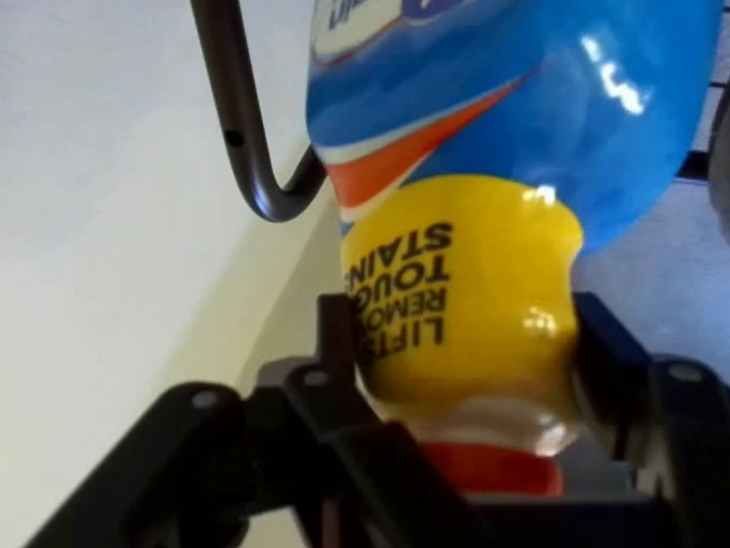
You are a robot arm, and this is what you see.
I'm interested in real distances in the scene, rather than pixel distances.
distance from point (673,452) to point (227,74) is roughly 172 mm
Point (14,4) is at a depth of 539 mm.
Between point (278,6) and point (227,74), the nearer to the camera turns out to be point (227,74).
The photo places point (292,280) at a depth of 1264 mm.
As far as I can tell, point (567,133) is 150 mm from the camera.
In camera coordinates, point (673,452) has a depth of 100 mm.
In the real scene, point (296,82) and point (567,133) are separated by 967 mm, point to point.
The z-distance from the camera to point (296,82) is 1071 mm.
